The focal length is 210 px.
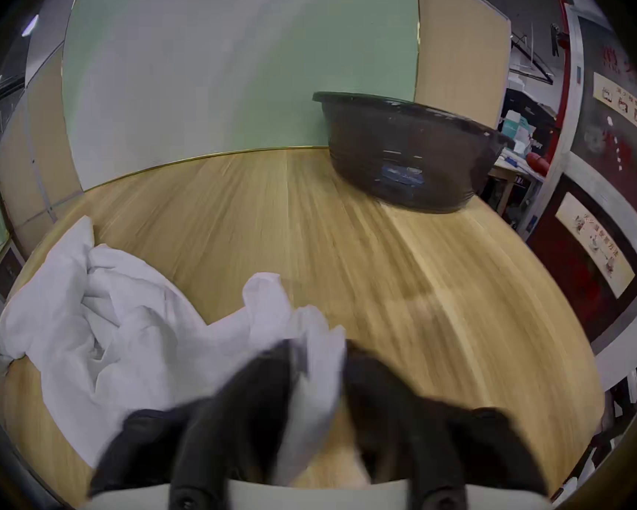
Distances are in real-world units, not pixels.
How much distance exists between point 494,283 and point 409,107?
0.743 feet

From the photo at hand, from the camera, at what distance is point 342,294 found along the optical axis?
0.19 metres

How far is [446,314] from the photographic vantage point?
0.17 metres

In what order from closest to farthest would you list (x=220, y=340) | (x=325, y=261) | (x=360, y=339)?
1. (x=220, y=340)
2. (x=360, y=339)
3. (x=325, y=261)

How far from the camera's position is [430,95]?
0.44 m

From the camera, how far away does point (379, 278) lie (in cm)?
20.2

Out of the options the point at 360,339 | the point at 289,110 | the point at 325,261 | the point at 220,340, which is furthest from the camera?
the point at 289,110

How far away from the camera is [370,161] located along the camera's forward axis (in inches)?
10.64

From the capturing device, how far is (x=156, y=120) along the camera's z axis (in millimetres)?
375

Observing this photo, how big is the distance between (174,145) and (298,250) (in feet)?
1.70

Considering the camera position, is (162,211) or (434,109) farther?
(162,211)

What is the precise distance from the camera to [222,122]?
16.86 inches

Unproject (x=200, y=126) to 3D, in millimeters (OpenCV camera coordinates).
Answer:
(-304, -332, 421)

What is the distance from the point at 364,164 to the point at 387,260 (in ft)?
0.49

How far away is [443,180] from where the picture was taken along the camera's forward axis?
247mm

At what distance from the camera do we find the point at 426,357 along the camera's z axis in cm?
14.3

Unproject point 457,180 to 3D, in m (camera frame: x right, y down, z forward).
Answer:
(0.198, -0.106, 0.246)

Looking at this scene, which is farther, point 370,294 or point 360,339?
point 370,294

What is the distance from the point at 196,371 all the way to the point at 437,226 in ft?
1.06

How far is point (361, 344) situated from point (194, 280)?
0.17 meters

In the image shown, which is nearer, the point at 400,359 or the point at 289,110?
the point at 400,359

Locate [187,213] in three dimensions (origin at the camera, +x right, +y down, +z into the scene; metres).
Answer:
(-0.202, -0.063, 0.281)

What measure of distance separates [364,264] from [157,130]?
62.6cm
